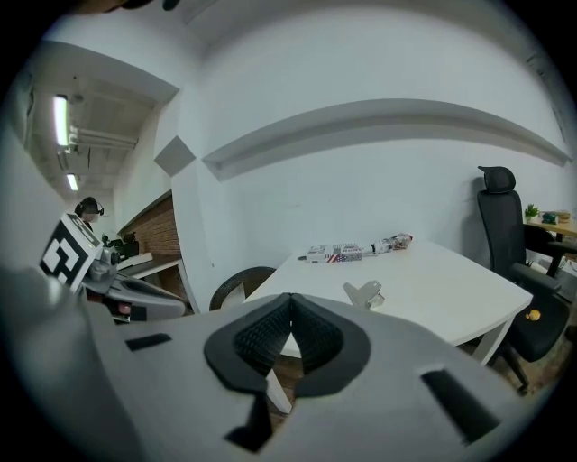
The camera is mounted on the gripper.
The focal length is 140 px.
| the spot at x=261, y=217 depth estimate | 87cm |
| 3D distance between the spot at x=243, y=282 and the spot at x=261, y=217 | 48cm |
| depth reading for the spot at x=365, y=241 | 69cm |
